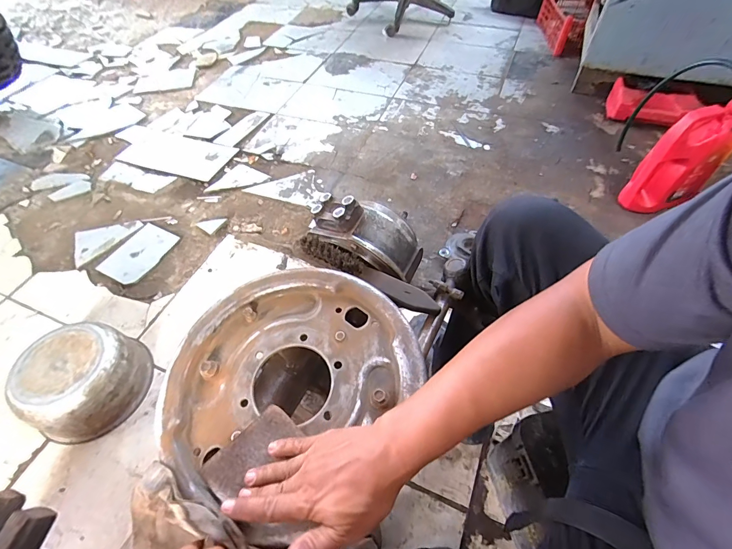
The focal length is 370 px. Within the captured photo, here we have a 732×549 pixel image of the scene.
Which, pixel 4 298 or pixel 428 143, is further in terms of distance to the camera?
pixel 428 143

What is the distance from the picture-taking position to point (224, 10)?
204.5cm

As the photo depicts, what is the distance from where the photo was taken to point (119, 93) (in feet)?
5.01

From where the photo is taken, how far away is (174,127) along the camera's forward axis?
136.5 centimetres

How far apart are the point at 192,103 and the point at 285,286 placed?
134.4 centimetres

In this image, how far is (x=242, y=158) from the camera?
1248 mm

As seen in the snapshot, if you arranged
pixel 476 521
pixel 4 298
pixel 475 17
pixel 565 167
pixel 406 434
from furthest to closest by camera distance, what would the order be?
1. pixel 475 17
2. pixel 565 167
3. pixel 4 298
4. pixel 476 521
5. pixel 406 434

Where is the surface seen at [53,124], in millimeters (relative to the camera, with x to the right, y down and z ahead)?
(-1179, -565, 1379)

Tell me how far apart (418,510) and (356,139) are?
1.11 metres

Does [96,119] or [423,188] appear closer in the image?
[423,188]

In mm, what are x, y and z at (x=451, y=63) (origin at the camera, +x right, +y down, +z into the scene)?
(374, -923, 1601)

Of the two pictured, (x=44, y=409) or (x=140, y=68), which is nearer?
(x=44, y=409)

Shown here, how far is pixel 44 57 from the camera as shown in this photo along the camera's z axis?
5.628 feet

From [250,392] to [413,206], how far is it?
0.81 meters

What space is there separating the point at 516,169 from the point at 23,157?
1.67 m

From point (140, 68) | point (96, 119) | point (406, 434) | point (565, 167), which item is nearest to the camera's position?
point (406, 434)

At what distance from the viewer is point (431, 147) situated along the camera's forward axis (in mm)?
1242

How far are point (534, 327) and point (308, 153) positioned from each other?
1.11 meters

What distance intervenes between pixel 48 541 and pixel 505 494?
78.8 cm

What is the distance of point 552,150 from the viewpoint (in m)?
1.22

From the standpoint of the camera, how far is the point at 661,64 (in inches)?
44.39

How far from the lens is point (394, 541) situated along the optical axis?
62.3cm

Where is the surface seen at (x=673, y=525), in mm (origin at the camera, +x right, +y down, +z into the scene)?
(215, 175, 256)
